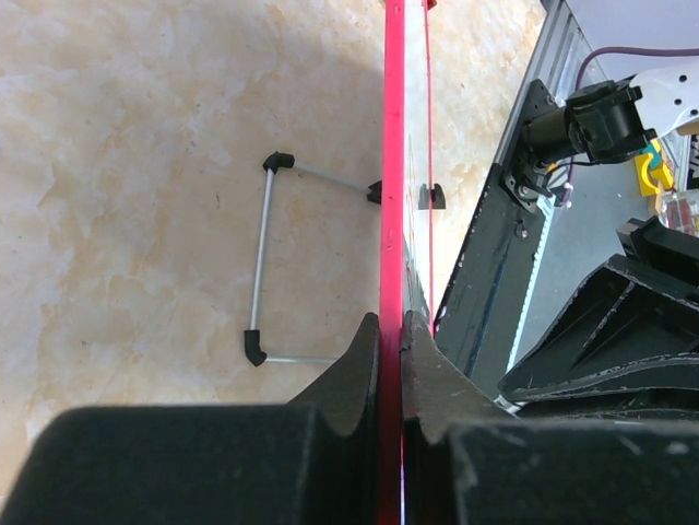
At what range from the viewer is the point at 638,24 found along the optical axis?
709 millimetres

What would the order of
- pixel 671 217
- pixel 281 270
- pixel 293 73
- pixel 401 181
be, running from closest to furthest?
1. pixel 401 181
2. pixel 281 270
3. pixel 293 73
4. pixel 671 217

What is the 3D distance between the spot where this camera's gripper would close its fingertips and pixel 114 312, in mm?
205

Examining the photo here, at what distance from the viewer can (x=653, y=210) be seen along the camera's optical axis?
2.777ft

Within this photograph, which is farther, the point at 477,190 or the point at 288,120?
the point at 477,190

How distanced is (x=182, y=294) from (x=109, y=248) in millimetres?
50

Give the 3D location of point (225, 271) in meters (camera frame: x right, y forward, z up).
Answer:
(-0.084, 0.332, -0.006)

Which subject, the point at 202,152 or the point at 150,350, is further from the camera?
the point at 202,152

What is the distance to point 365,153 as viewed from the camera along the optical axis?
42.5cm

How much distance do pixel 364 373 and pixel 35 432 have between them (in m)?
0.243

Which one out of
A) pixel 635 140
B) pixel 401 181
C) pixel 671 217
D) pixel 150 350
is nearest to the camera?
pixel 401 181

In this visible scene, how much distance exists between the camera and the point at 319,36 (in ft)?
1.342

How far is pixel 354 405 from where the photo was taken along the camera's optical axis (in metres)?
0.078

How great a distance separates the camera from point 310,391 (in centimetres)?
8.5

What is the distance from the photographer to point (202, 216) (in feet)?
1.072

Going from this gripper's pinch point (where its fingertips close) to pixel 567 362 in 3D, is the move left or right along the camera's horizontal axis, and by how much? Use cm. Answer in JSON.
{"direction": "right", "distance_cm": 8.6}

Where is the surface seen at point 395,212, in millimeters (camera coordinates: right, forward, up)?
(14, 135, 14)

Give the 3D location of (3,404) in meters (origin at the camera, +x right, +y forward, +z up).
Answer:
(-0.173, 0.252, -0.071)

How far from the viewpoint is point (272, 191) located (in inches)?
14.22

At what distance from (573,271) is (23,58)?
2.055 feet

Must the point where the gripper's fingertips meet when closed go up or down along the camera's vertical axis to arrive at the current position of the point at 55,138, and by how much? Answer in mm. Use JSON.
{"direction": "up", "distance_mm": 89}

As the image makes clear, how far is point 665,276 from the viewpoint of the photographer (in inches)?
7.41

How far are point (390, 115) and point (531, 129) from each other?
1.630ft

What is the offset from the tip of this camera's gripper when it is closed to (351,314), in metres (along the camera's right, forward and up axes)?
(-0.012, 0.244, -0.023)

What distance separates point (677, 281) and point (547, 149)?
0.420 m

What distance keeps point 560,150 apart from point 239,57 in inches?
15.35

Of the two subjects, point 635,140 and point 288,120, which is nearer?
point 288,120
